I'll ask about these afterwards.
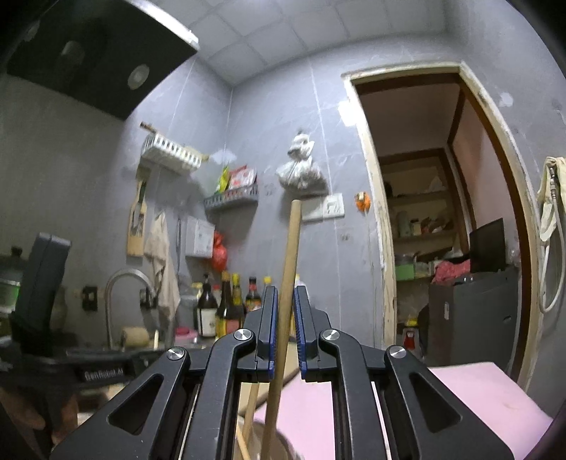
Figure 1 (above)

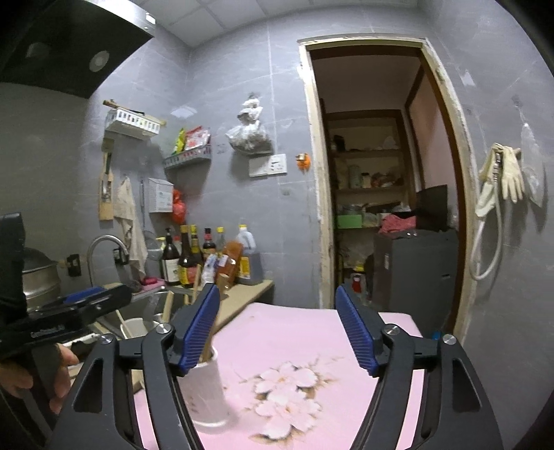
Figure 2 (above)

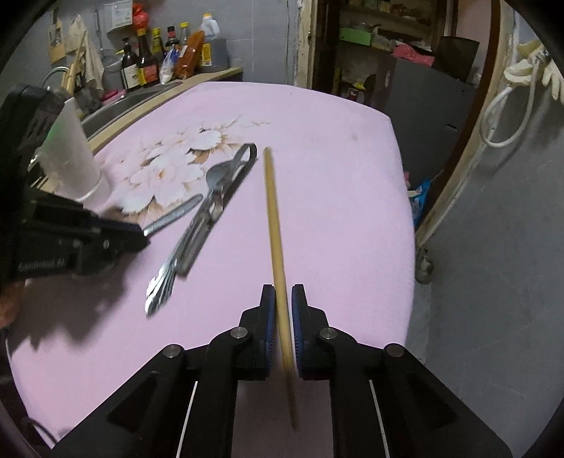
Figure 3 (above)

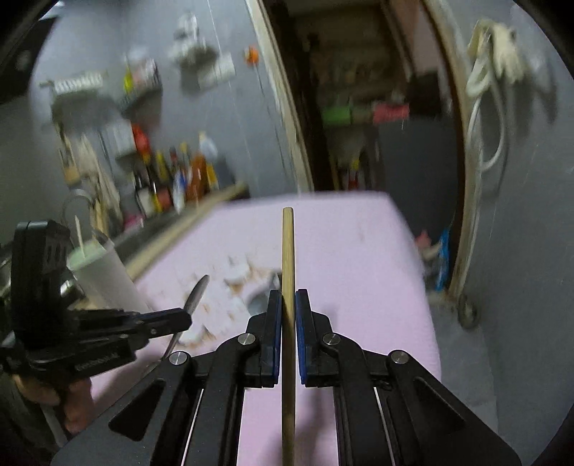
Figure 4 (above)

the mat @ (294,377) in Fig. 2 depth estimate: 11.8 inches
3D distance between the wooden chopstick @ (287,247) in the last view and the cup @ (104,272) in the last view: 8.6 inches
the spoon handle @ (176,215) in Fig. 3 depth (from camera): 6.9 inches
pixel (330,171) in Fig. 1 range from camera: 33.4 inches
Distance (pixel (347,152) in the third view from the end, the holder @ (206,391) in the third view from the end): 85.9 inches
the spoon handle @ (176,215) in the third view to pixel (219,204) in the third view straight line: 1.6 inches
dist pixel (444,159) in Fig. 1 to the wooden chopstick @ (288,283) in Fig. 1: 90.4 inches
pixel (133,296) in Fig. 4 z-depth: 8.9 inches
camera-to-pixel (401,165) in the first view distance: 74.0 inches
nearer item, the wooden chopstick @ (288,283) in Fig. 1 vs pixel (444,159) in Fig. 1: the wooden chopstick @ (288,283) in Fig. 1
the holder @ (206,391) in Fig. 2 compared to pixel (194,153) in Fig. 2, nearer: the holder @ (206,391) in Fig. 2
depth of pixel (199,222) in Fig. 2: 41.0 inches
